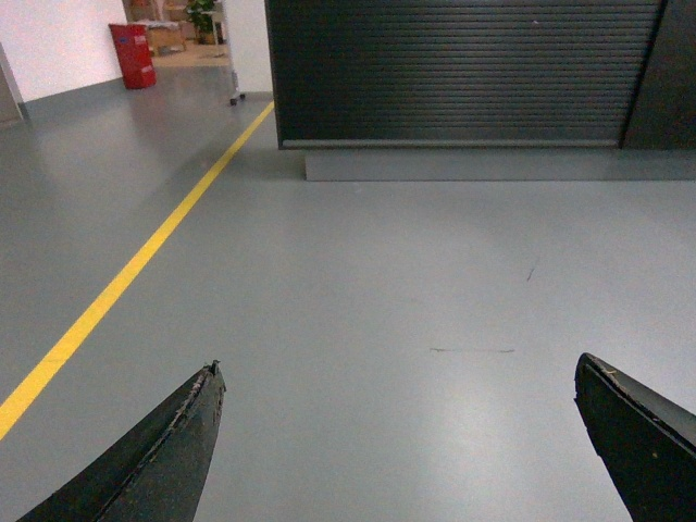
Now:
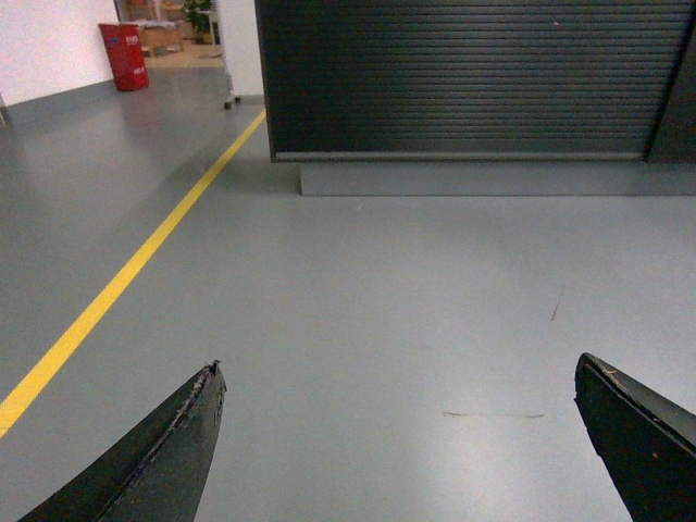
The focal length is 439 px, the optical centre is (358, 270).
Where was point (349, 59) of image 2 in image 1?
[351, 54]
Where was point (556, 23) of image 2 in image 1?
[535, 22]
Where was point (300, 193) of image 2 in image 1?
[305, 178]
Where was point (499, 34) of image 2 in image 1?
[486, 32]
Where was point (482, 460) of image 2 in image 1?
[466, 385]
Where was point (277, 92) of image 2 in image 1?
[285, 85]
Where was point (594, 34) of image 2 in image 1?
[572, 32]
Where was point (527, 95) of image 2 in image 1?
[513, 87]
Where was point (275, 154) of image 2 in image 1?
[283, 142]
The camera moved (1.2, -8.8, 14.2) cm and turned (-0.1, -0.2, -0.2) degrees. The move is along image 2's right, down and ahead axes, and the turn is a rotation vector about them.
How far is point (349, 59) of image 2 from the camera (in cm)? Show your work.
In image 1: (351, 54)
Lens distortion: small
With the camera's turn undone = (351, 54) rotated by (0.1, 0.2, 0.2) degrees = (353, 53)
Parallax in y = 53 − 59 = -6 px, too small to triangulate
Estimated depth ≈ 137.3 cm
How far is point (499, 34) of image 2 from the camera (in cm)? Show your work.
In image 1: (486, 32)
Lens distortion: small
With the camera's turn undone = (486, 32) rotated by (0.1, 0.2, 0.2) degrees = (489, 31)
Parallax in x = 489 − 499 = -10 px
Pixels from centre = 489 − 358 = 131 px
Depth = (focal length × move right − pixels from centre × move ahead) / parallax = (439 × 1.2 − 131 × 14.2) / (-10) = (526.8 − 1860.2) / (-10) = -1333.4 / (-10) = 133.3 cm
